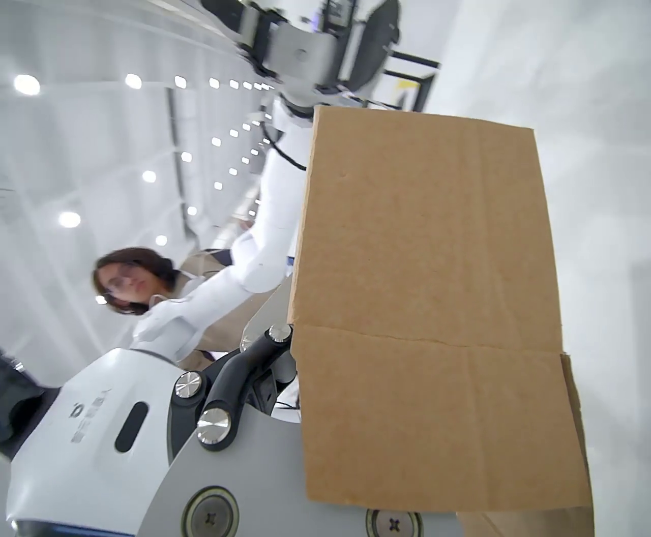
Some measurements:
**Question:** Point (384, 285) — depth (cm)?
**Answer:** about 6.3 centimetres

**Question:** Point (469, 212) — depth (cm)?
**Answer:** about 6.8 centimetres

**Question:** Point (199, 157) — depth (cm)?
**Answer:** about 444.1 centimetres

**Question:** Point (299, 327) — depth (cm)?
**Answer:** about 6.1 centimetres

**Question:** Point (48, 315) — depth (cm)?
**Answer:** about 286.9 centimetres

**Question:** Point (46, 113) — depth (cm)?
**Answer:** about 235.5 centimetres

